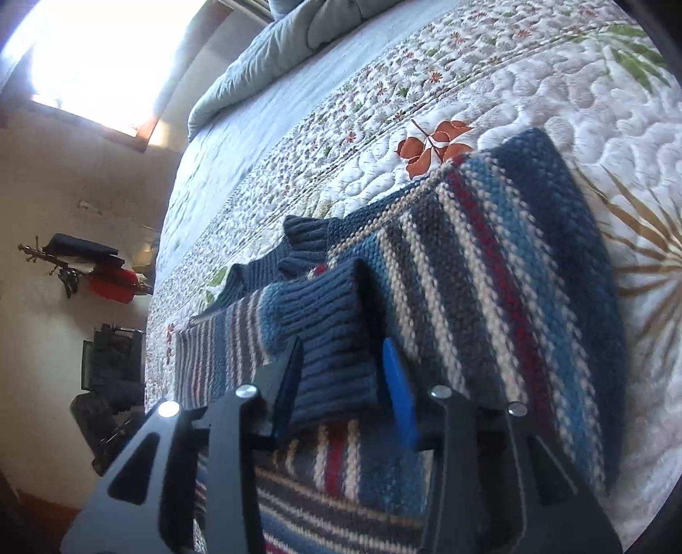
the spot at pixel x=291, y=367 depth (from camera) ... 96 mm
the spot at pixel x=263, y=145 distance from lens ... 436 mm
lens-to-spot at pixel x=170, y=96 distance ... 1231 mm
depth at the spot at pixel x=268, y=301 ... 199 mm
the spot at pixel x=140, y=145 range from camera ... 1469 mm
